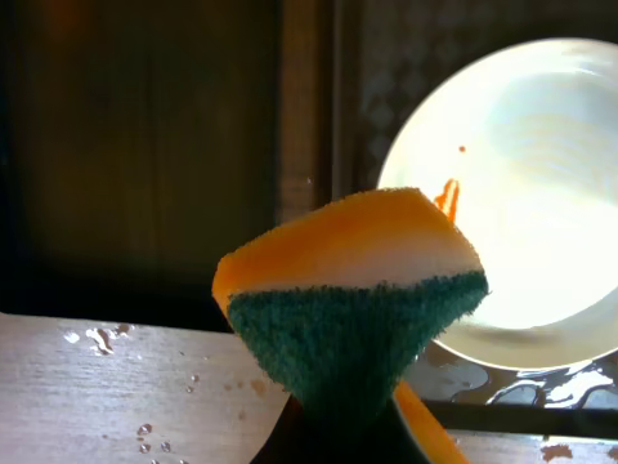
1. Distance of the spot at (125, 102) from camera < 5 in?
no
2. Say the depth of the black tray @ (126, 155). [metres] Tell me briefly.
The depth of the black tray @ (126, 155) is 0.273 m.
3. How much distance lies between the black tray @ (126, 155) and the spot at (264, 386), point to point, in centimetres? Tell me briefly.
The 3D distance between the black tray @ (126, 155) and the spot at (264, 386) comes to 18.2 cm.
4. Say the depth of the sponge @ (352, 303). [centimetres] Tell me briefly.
The sponge @ (352, 303) lies at roughly 6.6 cm from the camera.
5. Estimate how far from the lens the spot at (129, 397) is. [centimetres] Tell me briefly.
Relative to the camera, the spot at (129, 397) sits at a depth of 32.5 cm.
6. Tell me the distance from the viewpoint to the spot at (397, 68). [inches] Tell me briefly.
Along the camera's viewing axis, the spot at (397, 68) is 9.3 in out.
